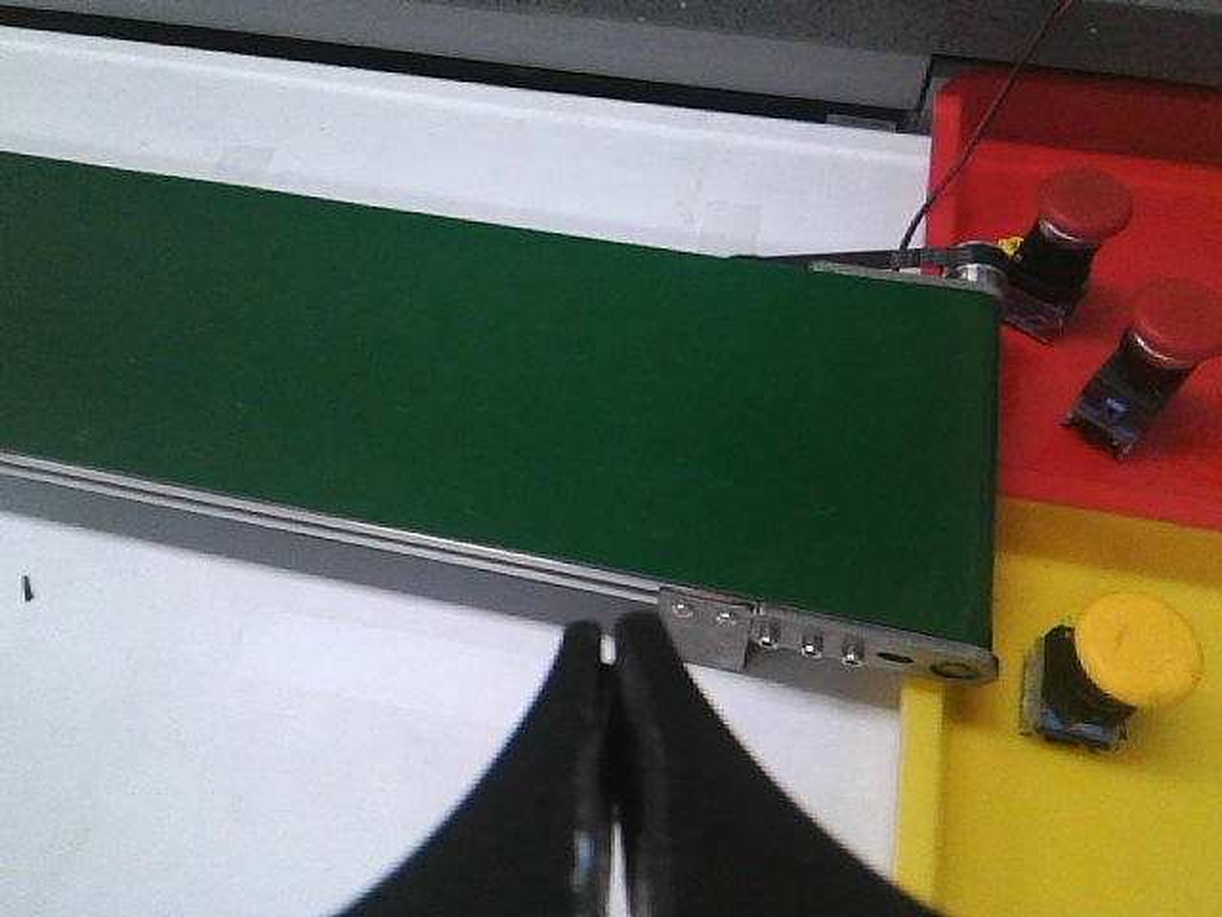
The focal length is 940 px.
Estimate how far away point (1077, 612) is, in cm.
37.9
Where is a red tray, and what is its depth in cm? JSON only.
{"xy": [1148, 132], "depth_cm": 48.8}
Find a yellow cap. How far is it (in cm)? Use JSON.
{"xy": [1138, 650], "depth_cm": 29.7}
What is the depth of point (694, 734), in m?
0.084
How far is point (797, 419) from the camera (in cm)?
35.4
